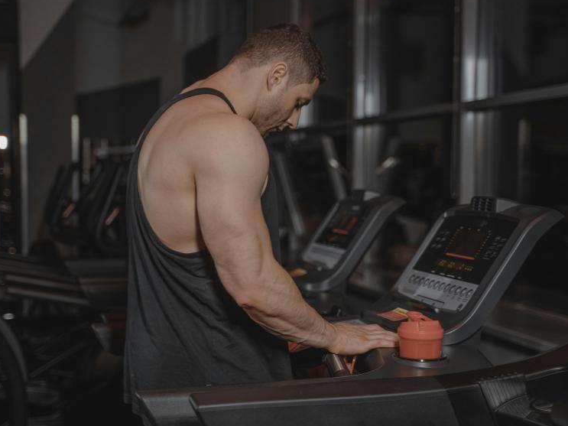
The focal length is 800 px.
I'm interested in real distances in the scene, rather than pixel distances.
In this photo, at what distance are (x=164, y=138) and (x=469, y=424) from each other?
2.82ft

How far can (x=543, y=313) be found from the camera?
2.94 metres

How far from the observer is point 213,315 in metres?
1.77

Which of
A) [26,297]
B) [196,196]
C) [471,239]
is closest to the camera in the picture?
[196,196]

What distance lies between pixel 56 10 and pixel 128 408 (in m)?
4.98

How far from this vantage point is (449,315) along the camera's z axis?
74.9 inches

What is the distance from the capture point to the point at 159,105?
8.21 meters

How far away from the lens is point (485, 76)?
336 cm

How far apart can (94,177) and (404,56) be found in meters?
2.55

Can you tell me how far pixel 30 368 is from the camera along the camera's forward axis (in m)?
4.23

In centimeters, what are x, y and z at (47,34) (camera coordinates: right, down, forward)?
(-228, -172, 768)

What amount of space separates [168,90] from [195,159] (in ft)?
22.0

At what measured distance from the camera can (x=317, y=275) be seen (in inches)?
107

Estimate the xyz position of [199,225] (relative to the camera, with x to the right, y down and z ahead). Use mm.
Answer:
(-176, 26, 1668)

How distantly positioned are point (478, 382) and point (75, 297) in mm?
2374

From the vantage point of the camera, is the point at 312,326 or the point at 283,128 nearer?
the point at 312,326

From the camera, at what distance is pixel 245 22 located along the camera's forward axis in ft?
21.4

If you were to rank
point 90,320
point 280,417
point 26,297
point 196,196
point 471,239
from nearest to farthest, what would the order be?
point 280,417, point 196,196, point 471,239, point 26,297, point 90,320

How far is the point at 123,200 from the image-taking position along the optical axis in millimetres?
5574

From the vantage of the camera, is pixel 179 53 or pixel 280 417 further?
pixel 179 53

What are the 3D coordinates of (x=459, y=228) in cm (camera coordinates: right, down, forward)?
(46, 4, 209)

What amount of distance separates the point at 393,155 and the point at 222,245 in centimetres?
312

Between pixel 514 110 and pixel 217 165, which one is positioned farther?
pixel 514 110
